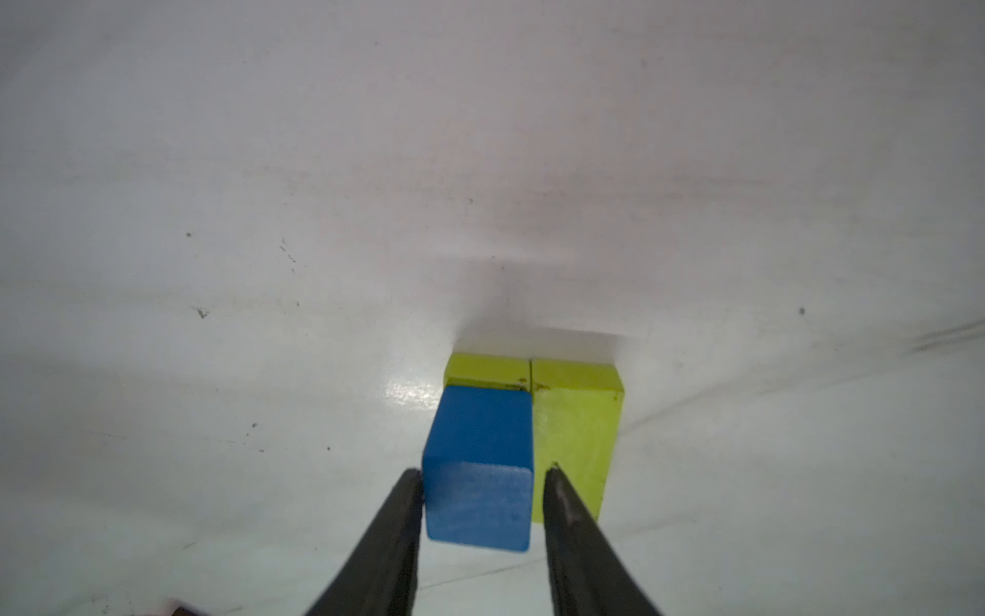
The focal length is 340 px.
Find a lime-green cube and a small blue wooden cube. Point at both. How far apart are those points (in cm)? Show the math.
Lime-green cube: at (470, 370), depth ≈ 11.9 cm
Small blue wooden cube: at (477, 467), depth ≈ 8.7 cm
Gap across the image ≈ 1.6 cm
Depth gap = 11.9 - 8.7 = 3.2 cm
Total distance = √(gap across the image² + depth gap²) = √(1.6² + 3.2²) = 3.6 cm
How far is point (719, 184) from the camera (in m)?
0.100
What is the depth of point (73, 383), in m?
0.160
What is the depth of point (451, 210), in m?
0.111
